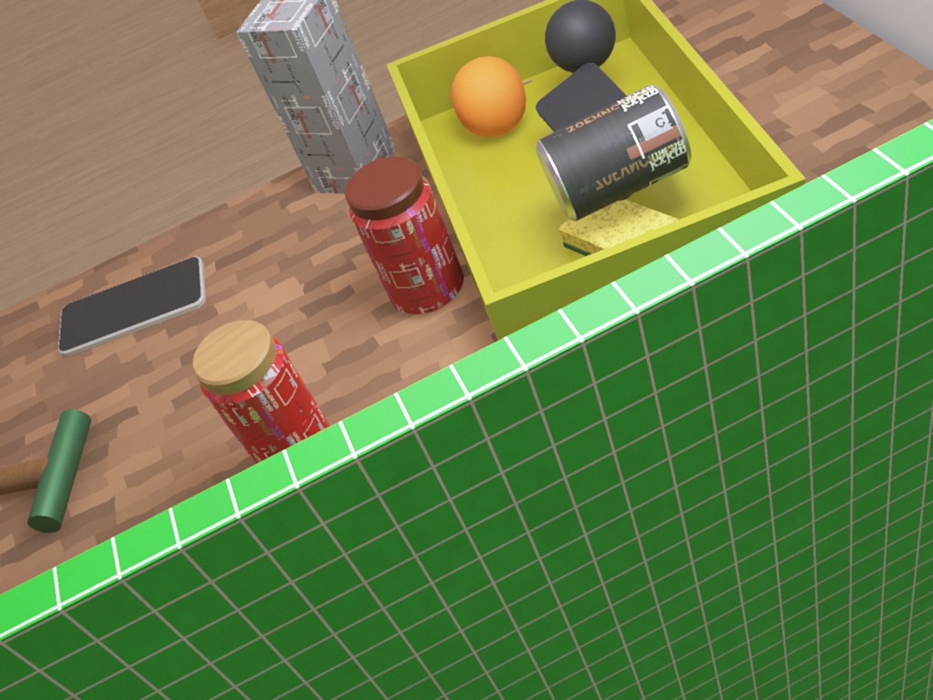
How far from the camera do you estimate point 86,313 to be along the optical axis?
3.341 feet

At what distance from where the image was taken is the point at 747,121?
2.737 feet

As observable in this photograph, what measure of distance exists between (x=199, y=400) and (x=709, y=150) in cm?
51.1

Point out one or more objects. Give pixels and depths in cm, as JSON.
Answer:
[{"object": "ball", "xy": [579, 35], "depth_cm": 93.2}, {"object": "phone", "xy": [132, 306], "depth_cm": 100.5}]

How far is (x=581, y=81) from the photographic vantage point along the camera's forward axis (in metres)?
0.940

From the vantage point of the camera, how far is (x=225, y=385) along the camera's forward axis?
0.709 m

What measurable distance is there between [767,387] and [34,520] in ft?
2.070

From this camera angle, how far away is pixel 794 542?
55.8 cm

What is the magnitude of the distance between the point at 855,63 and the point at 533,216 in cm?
33.8

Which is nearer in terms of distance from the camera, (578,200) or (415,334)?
(578,200)

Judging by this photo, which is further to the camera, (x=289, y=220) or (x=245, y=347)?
(x=289, y=220)

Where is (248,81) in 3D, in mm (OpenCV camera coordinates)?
(-608, -747, 2846)

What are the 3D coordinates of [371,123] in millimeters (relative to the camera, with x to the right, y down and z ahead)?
(-95, -226, 1021)

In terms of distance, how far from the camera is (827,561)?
0.589m

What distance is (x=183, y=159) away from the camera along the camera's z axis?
8.779 ft

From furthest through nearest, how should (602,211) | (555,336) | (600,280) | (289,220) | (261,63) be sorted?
(289,220), (261,63), (602,211), (600,280), (555,336)

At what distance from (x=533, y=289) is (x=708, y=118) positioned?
27.4cm

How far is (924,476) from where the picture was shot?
22.33 inches
